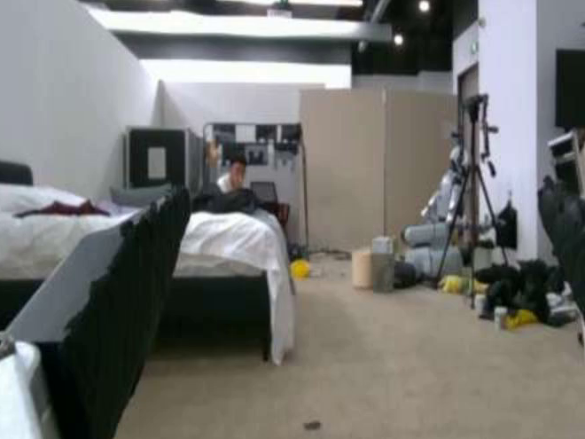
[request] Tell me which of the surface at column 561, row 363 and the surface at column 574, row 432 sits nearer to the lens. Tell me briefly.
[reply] I'd say the surface at column 574, row 432.
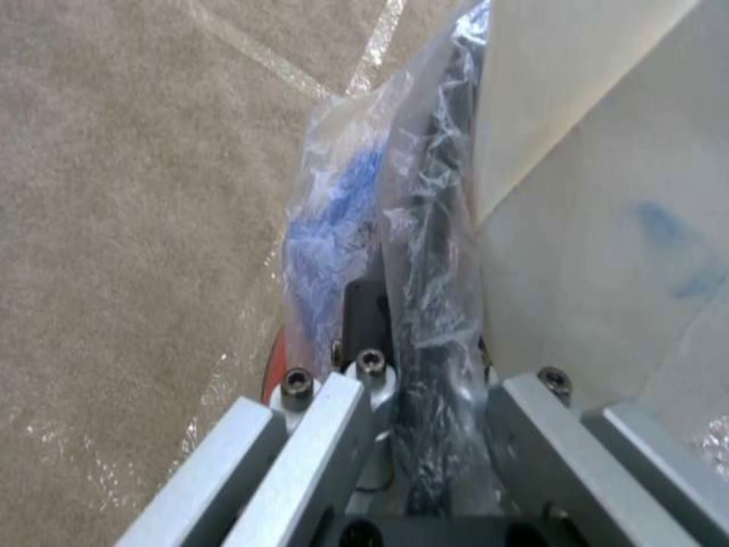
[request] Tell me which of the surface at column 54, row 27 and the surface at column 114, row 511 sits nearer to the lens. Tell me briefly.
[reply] I'd say the surface at column 114, row 511.
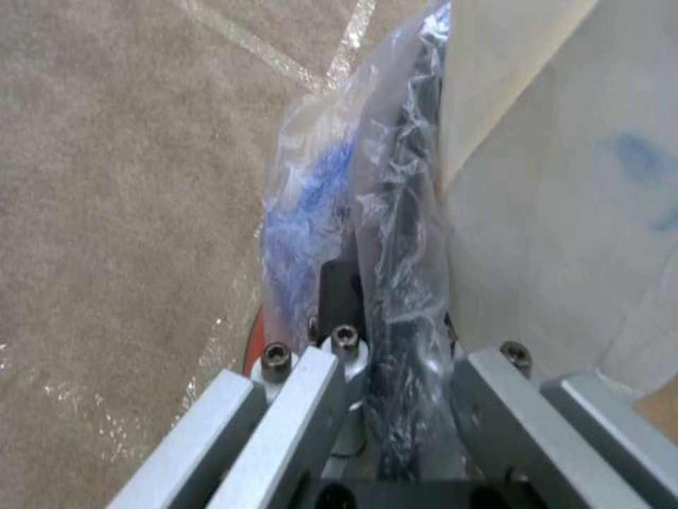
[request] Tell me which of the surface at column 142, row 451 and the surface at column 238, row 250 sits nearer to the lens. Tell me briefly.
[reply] I'd say the surface at column 142, row 451.
